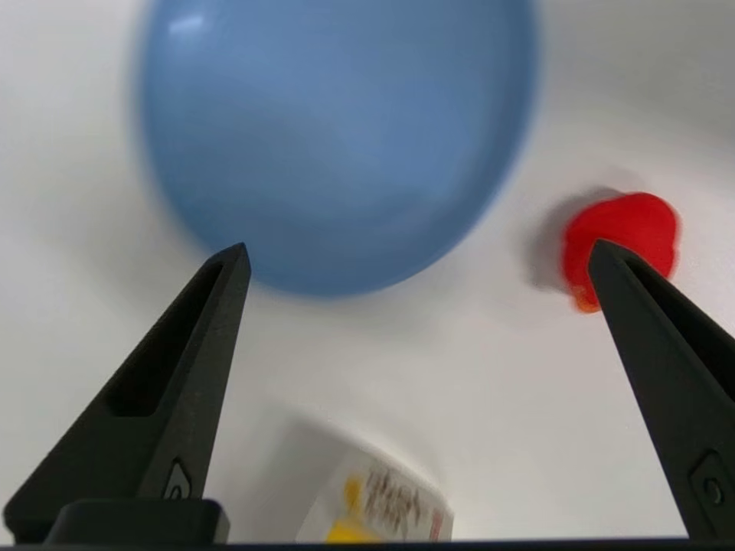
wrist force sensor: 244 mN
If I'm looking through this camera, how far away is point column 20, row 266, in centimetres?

32.7cm

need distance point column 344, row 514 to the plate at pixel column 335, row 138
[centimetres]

17.7cm

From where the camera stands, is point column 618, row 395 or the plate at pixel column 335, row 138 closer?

point column 618, row 395

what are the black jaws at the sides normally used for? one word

Gripping

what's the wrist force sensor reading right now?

The wrist force sensor reads 244 mN.

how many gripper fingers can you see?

There are two gripper fingers in view.

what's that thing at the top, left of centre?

It's a round blue dish, like a plate or shallow bowl.

